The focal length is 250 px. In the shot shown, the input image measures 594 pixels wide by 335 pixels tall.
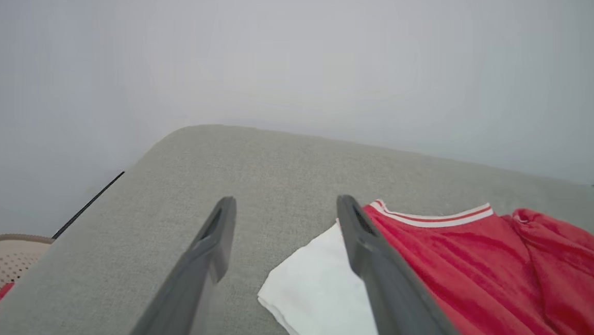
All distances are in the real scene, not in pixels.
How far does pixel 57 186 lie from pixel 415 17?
877mm

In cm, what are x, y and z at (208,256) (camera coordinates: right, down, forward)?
(-2.6, 2.6, 7.3)

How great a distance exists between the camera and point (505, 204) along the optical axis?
13.50 inches

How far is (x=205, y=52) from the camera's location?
523 mm

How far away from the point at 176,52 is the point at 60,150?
1.252 ft

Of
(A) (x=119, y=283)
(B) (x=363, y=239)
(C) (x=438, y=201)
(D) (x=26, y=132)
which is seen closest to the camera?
(B) (x=363, y=239)

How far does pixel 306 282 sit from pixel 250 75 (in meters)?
0.45

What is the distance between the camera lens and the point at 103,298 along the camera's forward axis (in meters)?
0.22

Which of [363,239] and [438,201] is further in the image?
[438,201]

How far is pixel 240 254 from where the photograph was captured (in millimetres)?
263

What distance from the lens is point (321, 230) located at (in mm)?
292

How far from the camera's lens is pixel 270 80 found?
547 mm

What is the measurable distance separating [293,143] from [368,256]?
0.37m

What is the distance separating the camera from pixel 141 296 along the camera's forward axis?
0.23 metres

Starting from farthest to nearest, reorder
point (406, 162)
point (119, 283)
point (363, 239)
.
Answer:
point (406, 162) > point (119, 283) > point (363, 239)

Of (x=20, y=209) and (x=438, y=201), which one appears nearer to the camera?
(x=438, y=201)

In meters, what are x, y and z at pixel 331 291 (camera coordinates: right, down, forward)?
(0.031, 0.115, 0.236)

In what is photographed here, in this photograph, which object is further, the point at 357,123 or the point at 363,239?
the point at 357,123

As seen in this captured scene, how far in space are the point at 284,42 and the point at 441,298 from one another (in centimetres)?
48.1

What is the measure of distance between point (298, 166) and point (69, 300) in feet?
0.97

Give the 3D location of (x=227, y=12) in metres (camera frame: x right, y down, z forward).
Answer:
(-0.134, -0.299, 0.476)

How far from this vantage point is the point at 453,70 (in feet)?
1.68

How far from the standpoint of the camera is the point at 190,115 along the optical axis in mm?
614
